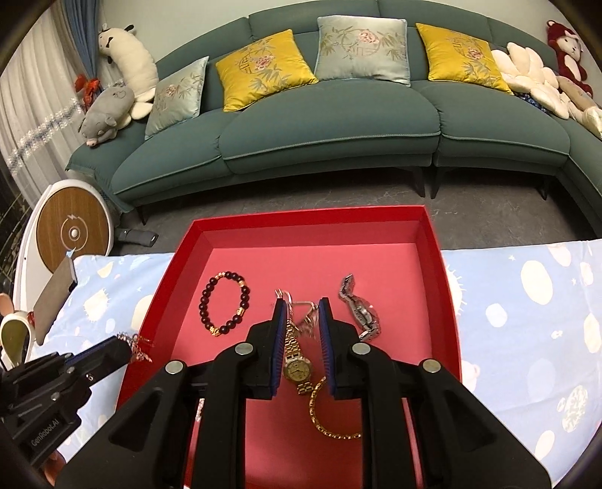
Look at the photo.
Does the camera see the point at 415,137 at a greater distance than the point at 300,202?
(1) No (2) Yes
1

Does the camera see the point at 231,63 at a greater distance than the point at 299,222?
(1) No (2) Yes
2

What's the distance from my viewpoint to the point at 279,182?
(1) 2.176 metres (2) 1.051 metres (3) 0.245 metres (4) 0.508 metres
2

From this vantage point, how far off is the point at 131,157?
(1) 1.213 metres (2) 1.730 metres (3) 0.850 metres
3

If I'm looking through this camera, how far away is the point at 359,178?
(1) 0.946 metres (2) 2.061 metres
1

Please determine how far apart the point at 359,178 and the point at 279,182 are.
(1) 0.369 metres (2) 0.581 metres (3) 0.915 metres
1

